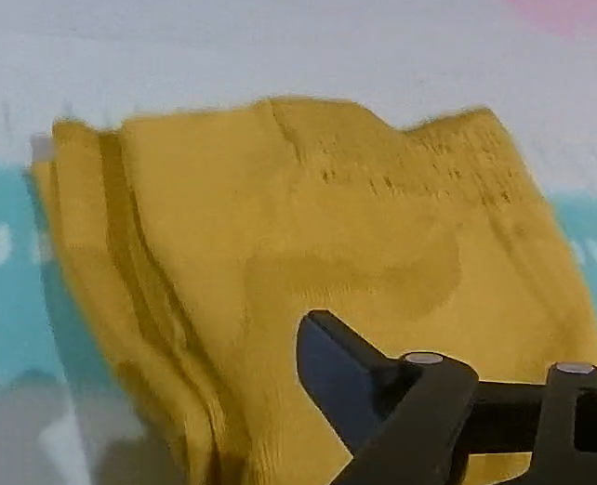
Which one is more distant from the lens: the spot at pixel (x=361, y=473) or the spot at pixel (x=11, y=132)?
The spot at pixel (x=11, y=132)
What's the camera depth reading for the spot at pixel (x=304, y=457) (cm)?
Around 18.4 centimetres
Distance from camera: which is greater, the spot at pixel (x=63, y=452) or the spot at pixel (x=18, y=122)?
The spot at pixel (x=18, y=122)
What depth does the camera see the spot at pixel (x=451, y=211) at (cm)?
Around 28.7 centimetres
